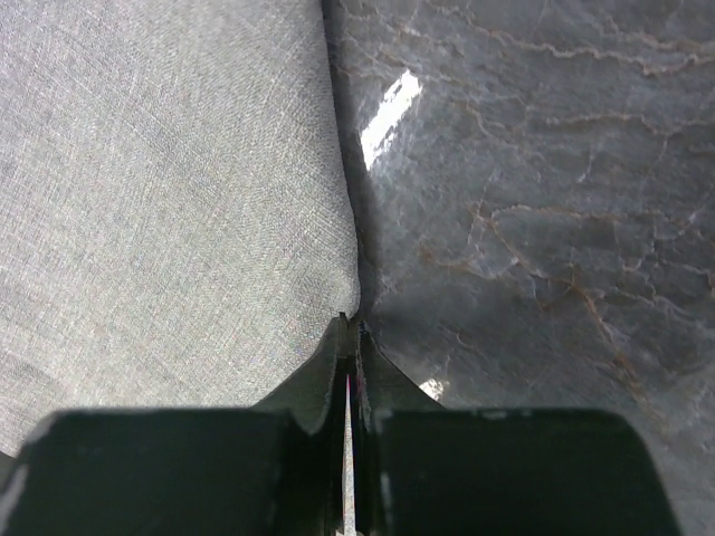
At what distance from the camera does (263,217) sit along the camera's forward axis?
0.506 ft

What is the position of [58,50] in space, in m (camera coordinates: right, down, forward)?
(-0.116, -0.086, 0.170)

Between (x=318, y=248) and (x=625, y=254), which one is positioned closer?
(x=625, y=254)

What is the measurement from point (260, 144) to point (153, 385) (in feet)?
0.401

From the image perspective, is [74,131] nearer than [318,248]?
No

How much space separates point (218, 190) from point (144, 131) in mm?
38

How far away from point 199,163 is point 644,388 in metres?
0.160

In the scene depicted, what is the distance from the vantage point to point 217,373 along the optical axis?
0.592ft

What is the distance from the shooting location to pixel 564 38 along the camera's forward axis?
0.109 m

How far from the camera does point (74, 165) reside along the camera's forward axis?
18.2cm

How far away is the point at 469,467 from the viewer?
0.032 meters

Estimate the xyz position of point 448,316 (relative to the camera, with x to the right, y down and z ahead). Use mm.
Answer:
(30, 15, 139)

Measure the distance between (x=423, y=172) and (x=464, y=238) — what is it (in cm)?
2.3

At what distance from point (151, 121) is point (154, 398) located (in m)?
0.121

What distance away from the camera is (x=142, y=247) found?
17.9 cm

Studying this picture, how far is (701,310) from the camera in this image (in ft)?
0.368

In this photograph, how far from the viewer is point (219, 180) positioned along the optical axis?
0.516 feet

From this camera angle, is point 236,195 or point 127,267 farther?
point 127,267

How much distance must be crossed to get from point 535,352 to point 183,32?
0.510ft

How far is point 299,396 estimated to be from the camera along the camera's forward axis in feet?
0.276

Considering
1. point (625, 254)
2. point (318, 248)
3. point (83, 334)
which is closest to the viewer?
point (625, 254)

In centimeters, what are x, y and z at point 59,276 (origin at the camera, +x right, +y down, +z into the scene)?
(-13.8, 0.3, 20.2)

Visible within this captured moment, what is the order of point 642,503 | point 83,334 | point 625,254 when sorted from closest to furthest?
point 642,503, point 625,254, point 83,334
